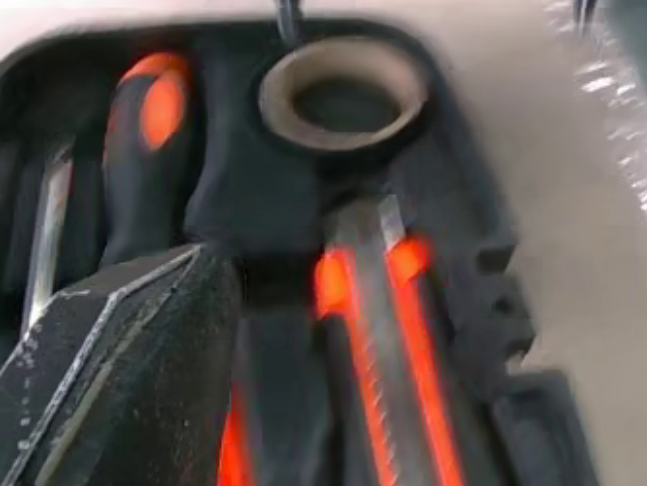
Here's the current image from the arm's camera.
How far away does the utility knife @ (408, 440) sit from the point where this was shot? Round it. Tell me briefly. About 16 centimetres from the camera.
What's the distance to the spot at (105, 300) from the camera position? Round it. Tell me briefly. 8 centimetres, roughly.
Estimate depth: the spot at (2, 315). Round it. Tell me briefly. Estimated at 20 centimetres.
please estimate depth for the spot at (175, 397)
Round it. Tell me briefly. 8 centimetres or so.
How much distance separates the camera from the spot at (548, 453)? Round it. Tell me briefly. The camera is 16 centimetres from the spot at (548, 453).
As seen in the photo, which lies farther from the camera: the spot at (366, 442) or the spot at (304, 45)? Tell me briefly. The spot at (304, 45) is farther.
